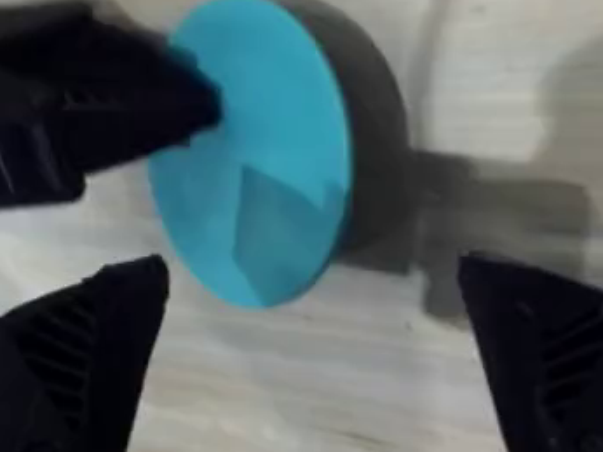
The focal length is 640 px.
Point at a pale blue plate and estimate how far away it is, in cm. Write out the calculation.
Location: (253, 185)
Endpoints: (226, 301), (280, 7)
Span in pixels = √((280 - 226)² + (301 - 7)²) = 299 px
True span ≈ 11.8 cm
Distance from the camera = focal length · true span / span in pixels = 640 · 11.8 / 299 = 25.3 cm
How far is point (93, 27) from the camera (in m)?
0.254
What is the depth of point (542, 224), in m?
0.226
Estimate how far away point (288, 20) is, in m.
0.210
